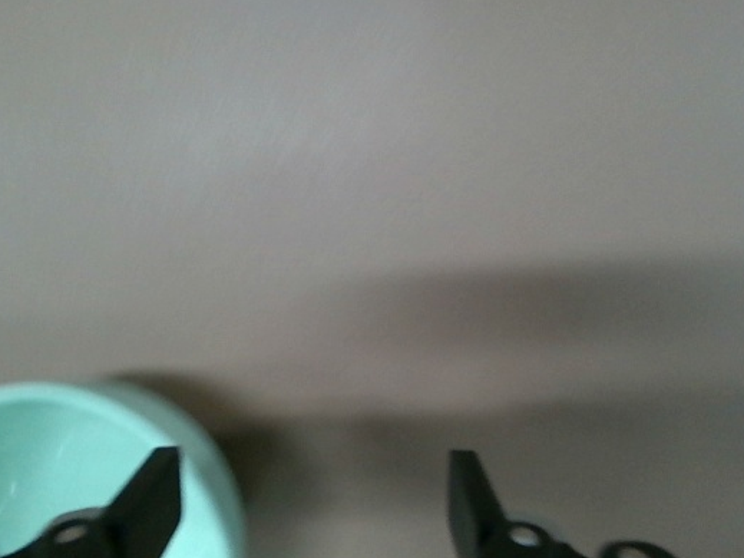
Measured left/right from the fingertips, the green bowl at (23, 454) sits 141 millimetres left.
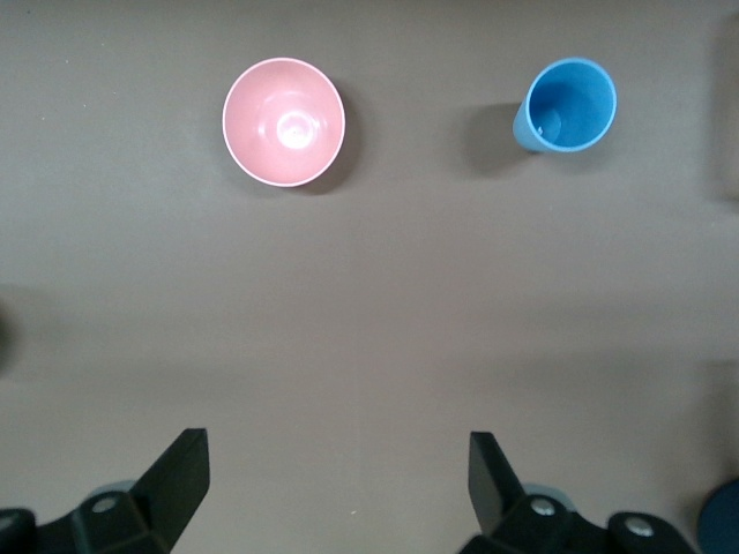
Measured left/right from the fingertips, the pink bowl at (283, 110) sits 90 millimetres left.
